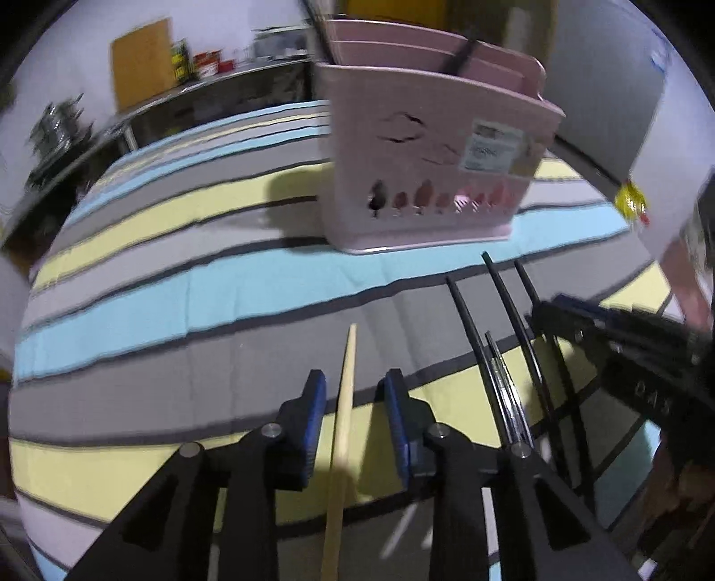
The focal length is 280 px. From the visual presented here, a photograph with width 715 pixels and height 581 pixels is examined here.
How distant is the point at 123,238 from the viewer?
171 millimetres

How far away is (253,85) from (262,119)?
3.867 ft

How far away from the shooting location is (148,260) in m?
0.157

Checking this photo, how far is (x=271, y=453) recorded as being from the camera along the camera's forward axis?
71 mm

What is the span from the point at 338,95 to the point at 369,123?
19 mm

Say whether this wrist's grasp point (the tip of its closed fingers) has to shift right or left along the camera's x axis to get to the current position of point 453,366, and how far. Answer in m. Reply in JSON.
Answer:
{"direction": "right", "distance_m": 0.049}

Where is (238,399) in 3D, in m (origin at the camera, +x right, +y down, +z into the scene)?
(-0.053, 0.043, 0.114)

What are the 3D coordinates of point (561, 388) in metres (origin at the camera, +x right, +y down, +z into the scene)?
(0.119, 0.046, 0.119)

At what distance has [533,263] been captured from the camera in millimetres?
168

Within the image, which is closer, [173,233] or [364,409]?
[364,409]

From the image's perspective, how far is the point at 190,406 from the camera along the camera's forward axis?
11.0 cm

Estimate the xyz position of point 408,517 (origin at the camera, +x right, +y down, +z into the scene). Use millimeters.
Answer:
(23, 88, 89)

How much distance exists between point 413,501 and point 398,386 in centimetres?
5.3

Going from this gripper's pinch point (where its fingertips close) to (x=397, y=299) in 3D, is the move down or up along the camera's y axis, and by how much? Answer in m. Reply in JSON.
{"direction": "up", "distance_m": 0.039}

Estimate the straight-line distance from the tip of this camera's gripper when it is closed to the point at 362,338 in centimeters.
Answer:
2.0

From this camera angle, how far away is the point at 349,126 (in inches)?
4.05

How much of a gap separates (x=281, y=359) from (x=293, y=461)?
0.062 m

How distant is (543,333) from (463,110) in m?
0.132

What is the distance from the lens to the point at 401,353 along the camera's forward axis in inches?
5.13

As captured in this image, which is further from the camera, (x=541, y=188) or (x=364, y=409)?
(x=541, y=188)

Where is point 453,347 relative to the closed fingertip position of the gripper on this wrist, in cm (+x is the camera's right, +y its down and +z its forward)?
(5.1, -1.4, 0.2)

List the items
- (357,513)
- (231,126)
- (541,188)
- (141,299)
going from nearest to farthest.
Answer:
(357,513) < (141,299) < (541,188) < (231,126)

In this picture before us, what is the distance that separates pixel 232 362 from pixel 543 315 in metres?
0.170

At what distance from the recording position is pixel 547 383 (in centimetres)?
12.1

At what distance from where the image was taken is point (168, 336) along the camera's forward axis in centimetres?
12.8

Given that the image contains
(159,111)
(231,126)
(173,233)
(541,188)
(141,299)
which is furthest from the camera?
(159,111)
